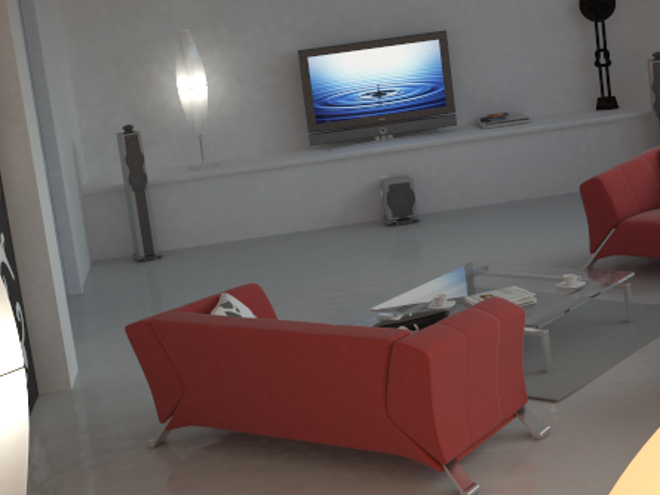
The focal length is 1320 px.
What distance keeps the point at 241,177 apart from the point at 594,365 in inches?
198

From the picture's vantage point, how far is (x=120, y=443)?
701cm

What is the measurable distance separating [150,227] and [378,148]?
2.12m

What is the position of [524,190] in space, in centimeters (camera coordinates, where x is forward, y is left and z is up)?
(1184, -174, 52)

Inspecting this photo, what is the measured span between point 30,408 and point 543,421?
3.01m

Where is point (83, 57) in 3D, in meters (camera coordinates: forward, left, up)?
(11.83, 2.24, 1.73)

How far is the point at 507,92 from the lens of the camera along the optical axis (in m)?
12.2

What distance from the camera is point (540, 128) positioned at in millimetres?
11679

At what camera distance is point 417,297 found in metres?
8.00

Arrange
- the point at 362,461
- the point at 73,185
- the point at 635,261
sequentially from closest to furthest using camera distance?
the point at 362,461 < the point at 635,261 < the point at 73,185

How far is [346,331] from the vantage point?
592cm

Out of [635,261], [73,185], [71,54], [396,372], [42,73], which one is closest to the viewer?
[396,372]

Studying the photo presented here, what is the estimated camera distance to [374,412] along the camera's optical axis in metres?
5.93

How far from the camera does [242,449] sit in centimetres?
671

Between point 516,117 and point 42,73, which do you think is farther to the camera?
point 516,117

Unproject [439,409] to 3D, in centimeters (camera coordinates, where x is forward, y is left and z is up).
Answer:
(578, -48, -70)

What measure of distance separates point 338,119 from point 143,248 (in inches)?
84.6

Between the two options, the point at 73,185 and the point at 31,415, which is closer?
the point at 31,415

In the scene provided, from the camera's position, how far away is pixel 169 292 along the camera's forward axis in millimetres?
10122

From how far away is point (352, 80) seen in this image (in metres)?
11.9

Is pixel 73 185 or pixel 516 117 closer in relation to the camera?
pixel 73 185

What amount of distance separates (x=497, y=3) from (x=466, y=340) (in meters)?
6.80

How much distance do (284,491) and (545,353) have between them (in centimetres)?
184
